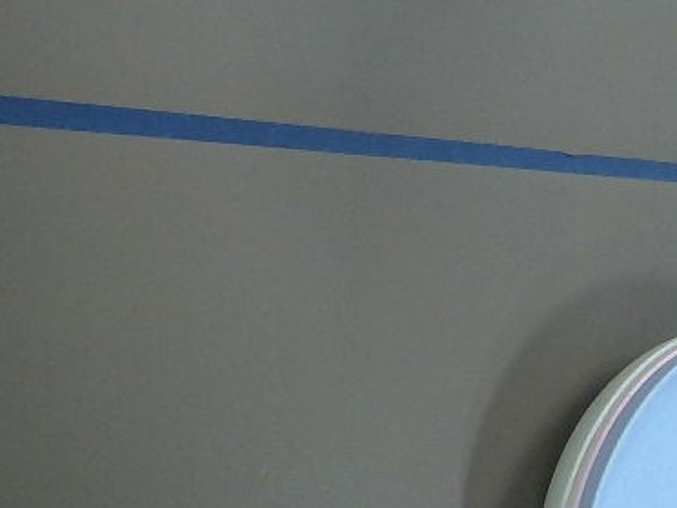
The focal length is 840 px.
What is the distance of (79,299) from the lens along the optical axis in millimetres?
296

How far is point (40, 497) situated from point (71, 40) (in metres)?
0.16

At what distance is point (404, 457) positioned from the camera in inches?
14.17

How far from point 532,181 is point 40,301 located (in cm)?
22.3

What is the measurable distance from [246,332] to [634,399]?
177 millimetres

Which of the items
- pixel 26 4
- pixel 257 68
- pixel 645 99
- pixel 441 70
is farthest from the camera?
pixel 645 99

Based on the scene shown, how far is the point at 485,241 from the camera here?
37.9cm

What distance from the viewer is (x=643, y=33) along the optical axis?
1.388ft

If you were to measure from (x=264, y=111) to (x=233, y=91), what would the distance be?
0.048ft

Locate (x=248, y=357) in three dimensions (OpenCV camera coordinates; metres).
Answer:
(-0.035, 0.040, 0.326)

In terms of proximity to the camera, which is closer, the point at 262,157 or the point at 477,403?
the point at 262,157

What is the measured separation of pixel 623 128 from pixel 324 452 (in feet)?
0.70

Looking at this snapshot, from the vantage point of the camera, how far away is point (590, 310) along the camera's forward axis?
0.41 meters

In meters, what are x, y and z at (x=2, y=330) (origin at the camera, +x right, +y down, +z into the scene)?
(-0.115, 0.026, 0.284)

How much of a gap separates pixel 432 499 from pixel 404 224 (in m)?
0.12

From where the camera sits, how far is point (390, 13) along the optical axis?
357 millimetres

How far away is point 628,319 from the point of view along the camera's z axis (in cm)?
41.9

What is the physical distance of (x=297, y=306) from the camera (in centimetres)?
33.6

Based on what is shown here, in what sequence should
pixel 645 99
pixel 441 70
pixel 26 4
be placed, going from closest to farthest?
pixel 26 4 → pixel 441 70 → pixel 645 99

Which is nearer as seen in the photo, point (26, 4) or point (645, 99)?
point (26, 4)

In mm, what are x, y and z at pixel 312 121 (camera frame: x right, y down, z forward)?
(-11, -53, 339)

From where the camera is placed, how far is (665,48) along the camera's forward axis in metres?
0.43

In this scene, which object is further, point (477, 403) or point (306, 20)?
point (477, 403)
